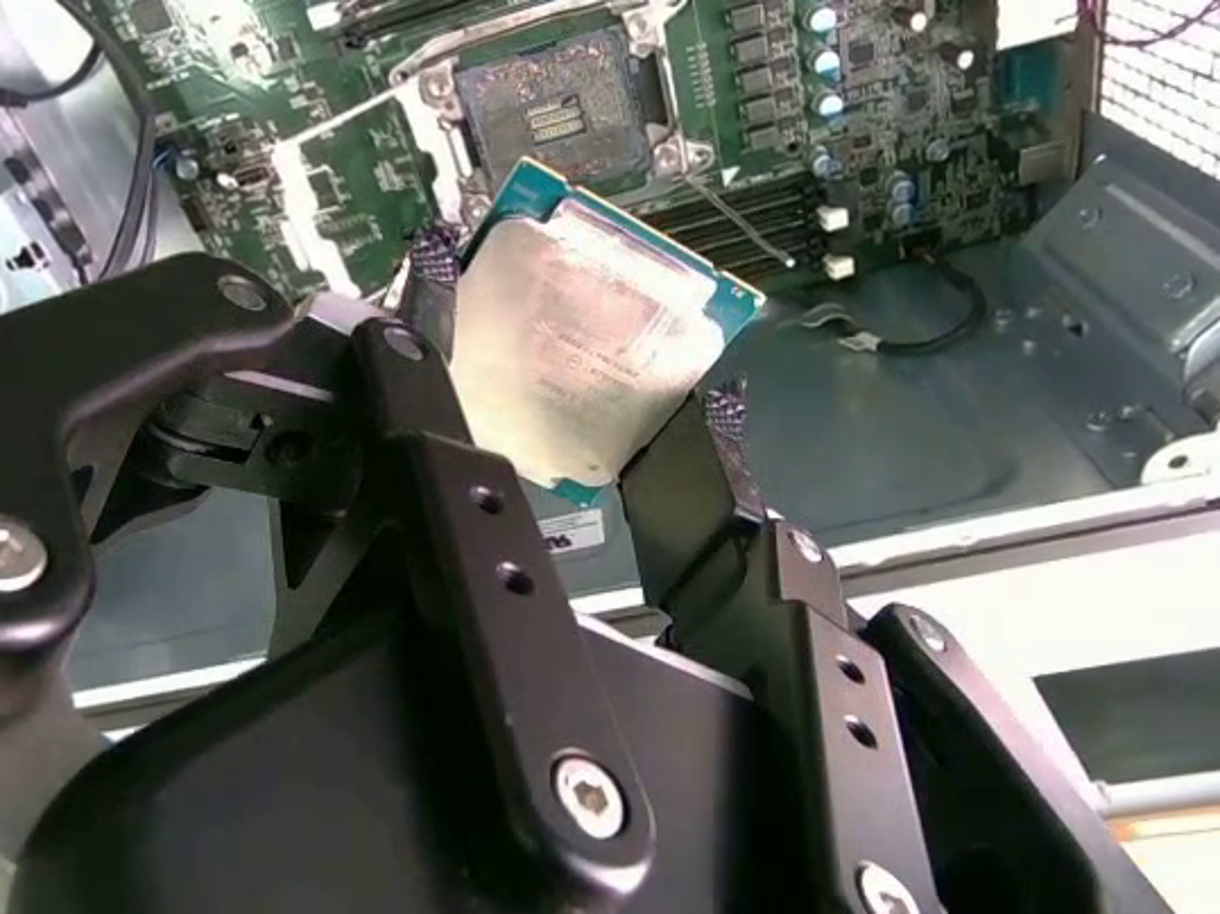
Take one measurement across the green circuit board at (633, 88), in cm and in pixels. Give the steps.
True size ≈ 30.2 cm
Edges: (150, 88), (1033, 88)
Size in pixels = 1033 - 150 = 883 px
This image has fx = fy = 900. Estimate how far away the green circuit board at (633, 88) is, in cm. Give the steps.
Distance = focal length · true size / size in pixels = 900 · 30.2 / 883 = 30.8 cm
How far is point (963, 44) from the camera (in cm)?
29.6
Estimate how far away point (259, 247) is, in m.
0.35
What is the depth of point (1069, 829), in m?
0.09
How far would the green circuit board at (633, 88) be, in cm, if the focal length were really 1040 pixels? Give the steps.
Distance = focal length · true size / size in pixels = 1040 · 30.2 / 883 = 35.6 cm
